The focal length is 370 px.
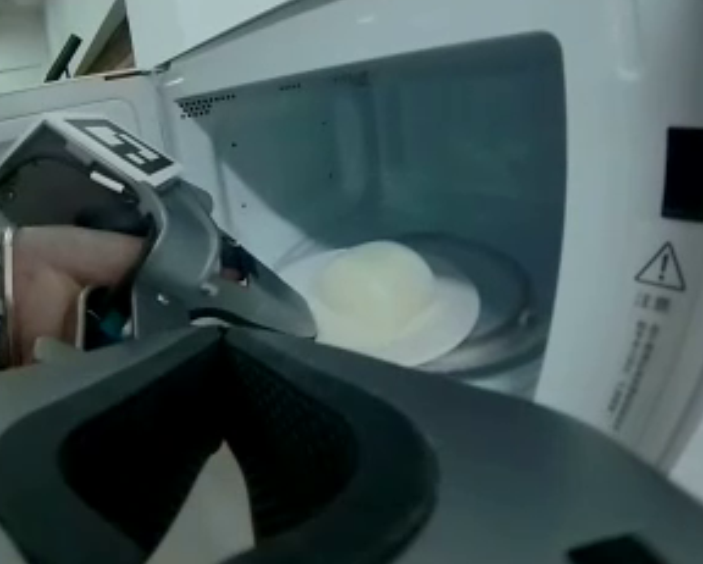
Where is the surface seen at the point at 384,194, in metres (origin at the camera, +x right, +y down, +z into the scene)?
(0.046, -0.111, 0.487)

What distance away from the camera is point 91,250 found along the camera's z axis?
0.12m

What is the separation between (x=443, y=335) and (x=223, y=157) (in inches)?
9.45

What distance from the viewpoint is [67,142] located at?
0.392 feet

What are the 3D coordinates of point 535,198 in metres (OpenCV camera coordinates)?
(0.182, -0.070, 0.362)

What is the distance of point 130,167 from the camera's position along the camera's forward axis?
0.13 meters

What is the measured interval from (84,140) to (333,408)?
14.4 centimetres

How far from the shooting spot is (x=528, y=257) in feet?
1.12

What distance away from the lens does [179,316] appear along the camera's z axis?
13.7cm

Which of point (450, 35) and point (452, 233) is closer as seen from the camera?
point (450, 35)

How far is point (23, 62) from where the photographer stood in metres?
2.87

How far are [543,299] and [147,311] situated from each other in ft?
0.89

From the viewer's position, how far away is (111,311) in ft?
0.41

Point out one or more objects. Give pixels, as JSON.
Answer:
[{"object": "glass turntable", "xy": [508, 313]}]

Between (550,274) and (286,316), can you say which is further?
(550,274)

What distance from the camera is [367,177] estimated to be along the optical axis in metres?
0.47

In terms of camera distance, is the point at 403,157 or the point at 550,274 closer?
the point at 550,274

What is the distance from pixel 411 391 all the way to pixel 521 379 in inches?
6.39
